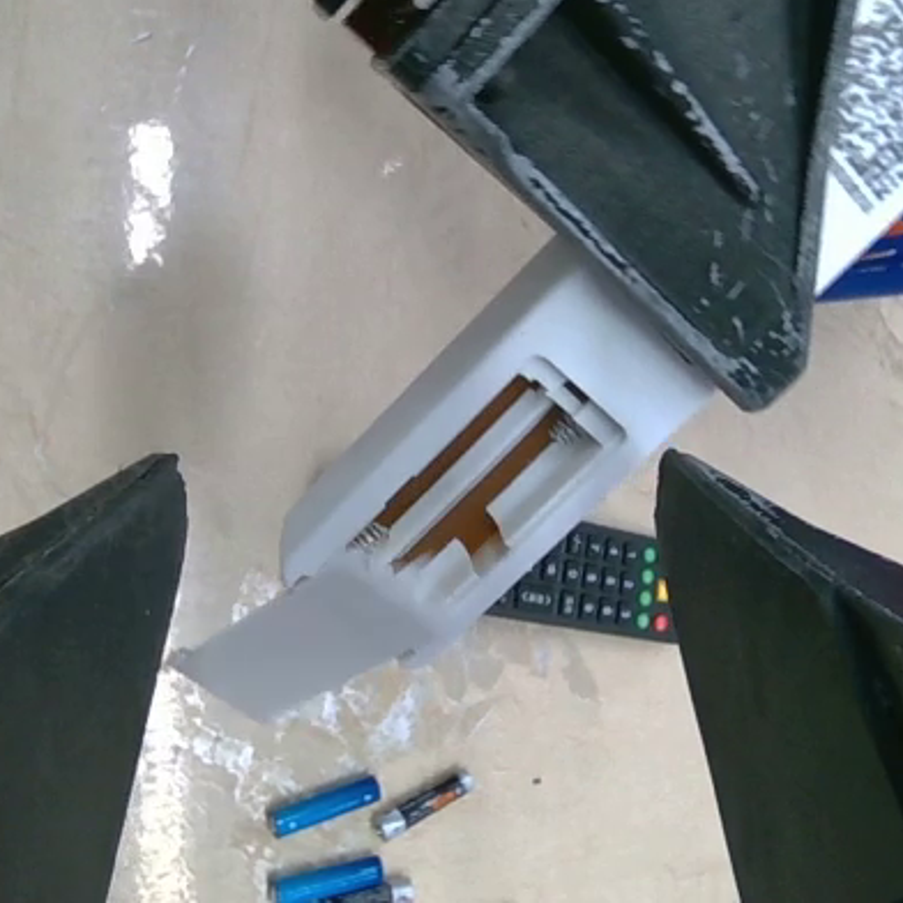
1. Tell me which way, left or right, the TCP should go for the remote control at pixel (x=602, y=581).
Right, I think.
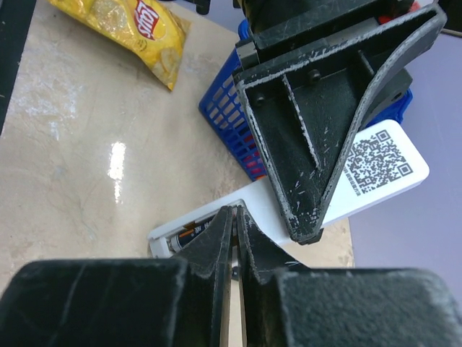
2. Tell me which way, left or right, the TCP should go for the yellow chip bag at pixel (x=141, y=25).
Left, I think.
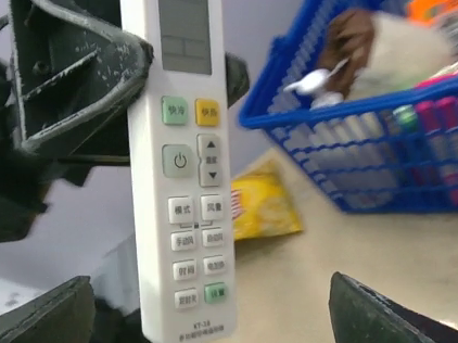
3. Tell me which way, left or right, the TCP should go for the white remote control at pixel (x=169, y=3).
Left, I think.
